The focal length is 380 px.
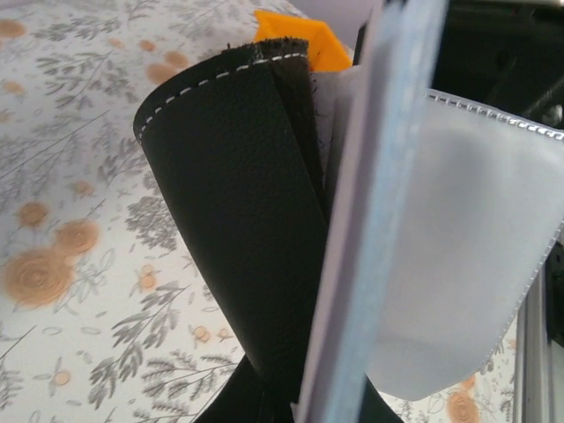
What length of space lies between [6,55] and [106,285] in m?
0.270

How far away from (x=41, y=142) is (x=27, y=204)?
6.8 cm

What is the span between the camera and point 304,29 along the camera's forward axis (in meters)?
0.528

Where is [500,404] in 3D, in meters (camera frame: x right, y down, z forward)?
(0.232, 0.205, 0.396)

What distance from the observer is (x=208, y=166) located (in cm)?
7.0

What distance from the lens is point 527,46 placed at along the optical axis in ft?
0.423

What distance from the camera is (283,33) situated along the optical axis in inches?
20.32

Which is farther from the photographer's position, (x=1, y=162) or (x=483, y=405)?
(x=483, y=405)

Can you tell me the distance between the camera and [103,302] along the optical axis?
0.297 m

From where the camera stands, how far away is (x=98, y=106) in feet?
1.312

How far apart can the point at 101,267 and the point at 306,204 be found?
0.945 ft

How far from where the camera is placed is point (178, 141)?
0.231 feet

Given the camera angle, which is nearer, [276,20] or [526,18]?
[526,18]

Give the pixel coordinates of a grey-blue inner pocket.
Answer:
[464,247]

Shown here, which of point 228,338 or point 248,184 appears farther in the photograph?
point 228,338

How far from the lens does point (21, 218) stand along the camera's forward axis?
0.308 metres

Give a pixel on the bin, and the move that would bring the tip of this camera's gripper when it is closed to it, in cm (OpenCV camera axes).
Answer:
(330, 51), offset (6.4, -26.2, 44.5)

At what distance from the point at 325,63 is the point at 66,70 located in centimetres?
33.3

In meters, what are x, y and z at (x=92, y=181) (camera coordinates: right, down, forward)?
(-0.173, -0.027, 0.350)
